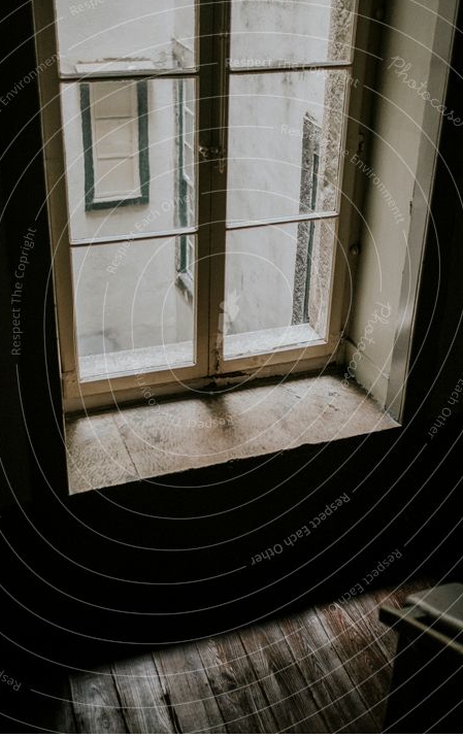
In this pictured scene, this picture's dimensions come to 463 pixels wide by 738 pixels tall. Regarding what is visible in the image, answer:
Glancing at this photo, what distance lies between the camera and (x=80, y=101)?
182 centimetres

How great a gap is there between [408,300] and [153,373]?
66 cm

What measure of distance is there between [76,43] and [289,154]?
58 centimetres

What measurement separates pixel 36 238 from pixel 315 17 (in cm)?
84

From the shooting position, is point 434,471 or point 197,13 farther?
point 434,471

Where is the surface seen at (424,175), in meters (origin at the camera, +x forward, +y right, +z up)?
(1.99, 0.45, 0.45)

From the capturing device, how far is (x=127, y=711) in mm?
1965

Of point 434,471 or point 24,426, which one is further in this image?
point 434,471

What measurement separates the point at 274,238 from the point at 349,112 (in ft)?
1.15

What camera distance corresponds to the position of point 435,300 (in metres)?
2.13

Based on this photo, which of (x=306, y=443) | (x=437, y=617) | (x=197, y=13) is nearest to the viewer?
(x=437, y=617)

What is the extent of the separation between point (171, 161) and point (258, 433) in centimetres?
70

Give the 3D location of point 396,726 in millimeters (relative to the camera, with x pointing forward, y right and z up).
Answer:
(1804, 343, -742)

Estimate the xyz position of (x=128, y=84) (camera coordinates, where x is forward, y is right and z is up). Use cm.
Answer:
(184, -22, 62)

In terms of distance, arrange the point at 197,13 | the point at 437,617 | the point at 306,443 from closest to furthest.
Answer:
1. the point at 437,617
2. the point at 197,13
3. the point at 306,443

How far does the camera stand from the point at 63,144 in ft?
5.99

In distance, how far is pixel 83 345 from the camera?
82.9 inches

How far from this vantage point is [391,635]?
217cm

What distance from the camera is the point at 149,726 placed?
75.9 inches

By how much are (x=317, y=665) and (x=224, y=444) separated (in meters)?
0.58

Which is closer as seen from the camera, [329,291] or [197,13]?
[197,13]

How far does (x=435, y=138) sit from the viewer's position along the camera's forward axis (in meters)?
1.93

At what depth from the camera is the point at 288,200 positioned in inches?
83.5
